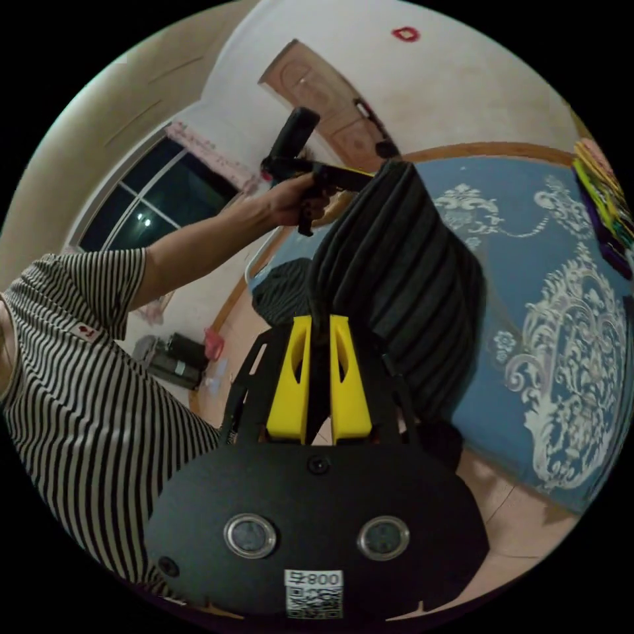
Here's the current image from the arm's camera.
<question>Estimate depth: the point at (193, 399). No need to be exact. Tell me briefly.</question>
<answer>Approximately 2.3 metres.</answer>
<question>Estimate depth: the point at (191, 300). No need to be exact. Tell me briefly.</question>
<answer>Approximately 2.7 metres.</answer>
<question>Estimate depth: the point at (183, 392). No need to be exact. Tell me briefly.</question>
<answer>Approximately 2.3 metres.</answer>
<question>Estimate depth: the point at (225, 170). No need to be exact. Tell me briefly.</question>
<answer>Approximately 2.3 metres.</answer>
